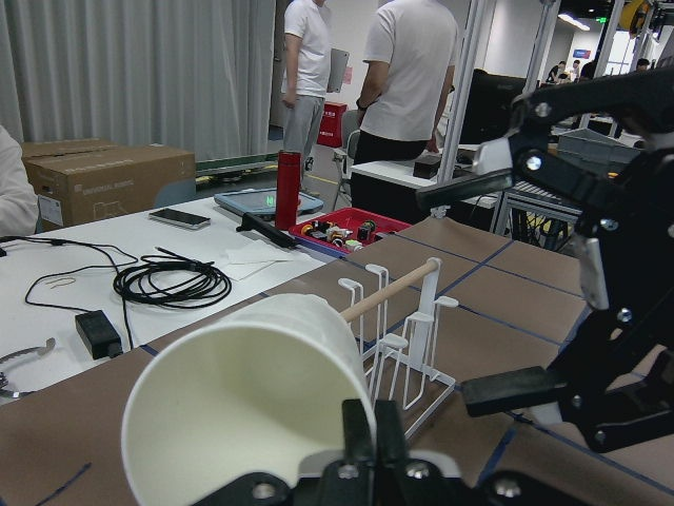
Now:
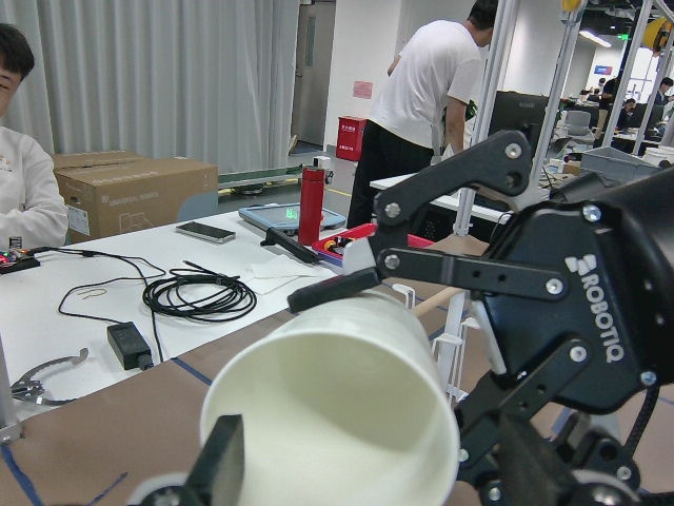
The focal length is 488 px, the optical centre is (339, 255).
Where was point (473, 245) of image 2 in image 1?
[450, 227]
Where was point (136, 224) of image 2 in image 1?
[111, 212]
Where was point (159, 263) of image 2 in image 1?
[131, 250]
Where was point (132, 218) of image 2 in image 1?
[107, 207]
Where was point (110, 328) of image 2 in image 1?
[78, 317]
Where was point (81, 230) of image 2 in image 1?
[54, 220]
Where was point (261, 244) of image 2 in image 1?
[237, 229]
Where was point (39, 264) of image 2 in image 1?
[5, 253]
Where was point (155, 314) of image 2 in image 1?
[126, 302]
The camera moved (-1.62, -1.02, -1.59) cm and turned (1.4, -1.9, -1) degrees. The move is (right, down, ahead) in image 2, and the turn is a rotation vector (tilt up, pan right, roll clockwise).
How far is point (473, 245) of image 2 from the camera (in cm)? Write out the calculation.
In image 1: (450, 227)
Lens distortion: small
Corrected for the turn = (450, 227) rotated by (-1.4, 1.9, 1) degrees = (467, 241)
Parallax in x = 467 − 473 = -6 px, too small to triangulate
Estimated depth ≈ 133.1 cm
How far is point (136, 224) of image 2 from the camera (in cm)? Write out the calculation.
In image 1: (111, 212)
Lens distortion: small
Corrected for the turn = (111, 212) rotated by (-1.4, 1.9, 1) degrees = (132, 221)
Parallax in x = 132 − 136 = -4 px, too small to triangulate
Estimated depth ≈ 293.8 cm
